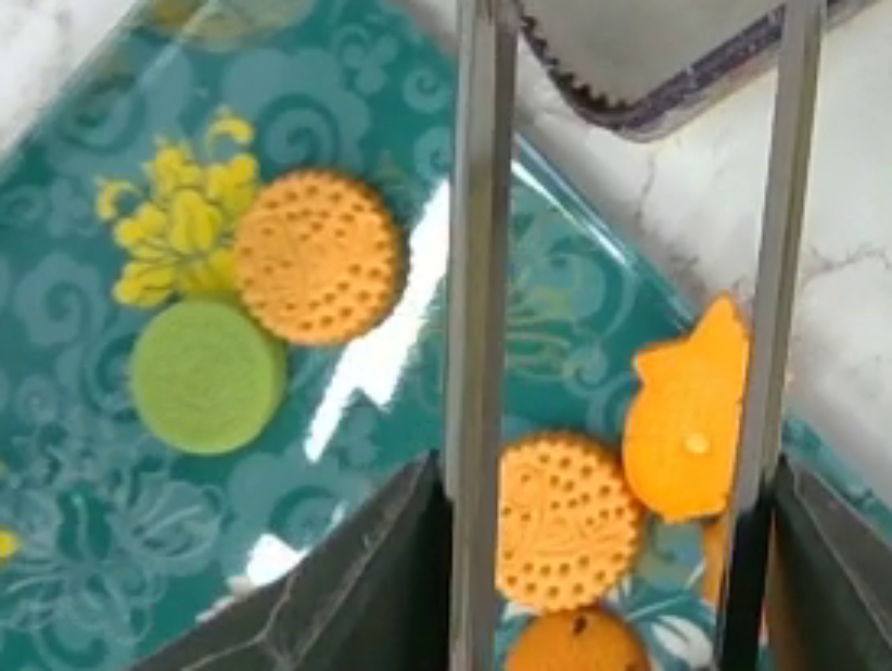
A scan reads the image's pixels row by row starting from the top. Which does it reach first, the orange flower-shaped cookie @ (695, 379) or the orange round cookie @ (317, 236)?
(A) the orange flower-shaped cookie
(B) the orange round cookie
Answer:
(B) the orange round cookie
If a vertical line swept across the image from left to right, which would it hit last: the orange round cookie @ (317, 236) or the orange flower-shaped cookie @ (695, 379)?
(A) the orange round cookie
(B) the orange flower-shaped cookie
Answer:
(B) the orange flower-shaped cookie
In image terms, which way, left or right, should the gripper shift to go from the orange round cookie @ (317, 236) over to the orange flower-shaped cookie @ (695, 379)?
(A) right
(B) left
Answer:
(A) right
